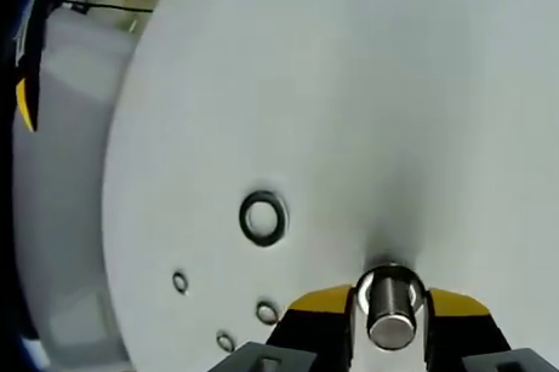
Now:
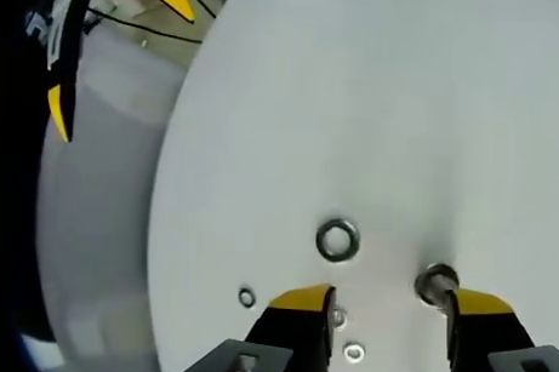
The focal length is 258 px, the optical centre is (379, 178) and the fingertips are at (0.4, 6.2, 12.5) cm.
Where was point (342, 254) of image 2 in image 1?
[269, 235]
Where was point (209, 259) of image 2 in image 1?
[146, 240]
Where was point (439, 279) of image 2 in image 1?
[395, 276]
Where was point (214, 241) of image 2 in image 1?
[149, 219]
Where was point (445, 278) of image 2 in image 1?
[403, 275]
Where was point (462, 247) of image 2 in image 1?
[428, 236]
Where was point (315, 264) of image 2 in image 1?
[243, 247]
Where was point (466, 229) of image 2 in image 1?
[433, 216]
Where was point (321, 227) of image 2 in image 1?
[245, 201]
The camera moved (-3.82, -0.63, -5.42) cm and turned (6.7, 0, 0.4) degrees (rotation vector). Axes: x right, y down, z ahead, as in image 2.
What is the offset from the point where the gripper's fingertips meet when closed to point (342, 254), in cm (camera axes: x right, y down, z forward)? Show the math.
Same point in image 1: (269, 235)
Lens distortion: too large to triangulate
Depth ≈ 19.7 cm
Right of the camera ≈ -3.0 cm
Down from the camera ≈ 6.0 cm
From the fingertips = (right, down, depth) - fingertips = (-3.0, 6.0, 19.7) - (0.4, 6.2, 12.5) = (-3.4, -0.2, 7.2) cm
If I closed now, would that point be between the fingertips? no
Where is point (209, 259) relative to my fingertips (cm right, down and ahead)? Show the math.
Same point in image 1: (146, 240)
Lens distortion: too large to triangulate
Depth ≈ 19.5 cm
Right of the camera ≈ -16.0 cm
Down from the camera ≈ 7.6 cm
From the fingertips = (right, down, depth) - fingertips = (-16.0, 7.6, 19.5) - (0.4, 6.2, 12.5) = (-16.4, 1.4, 7.0) cm
If I closed now, would that point be between the fingertips? no
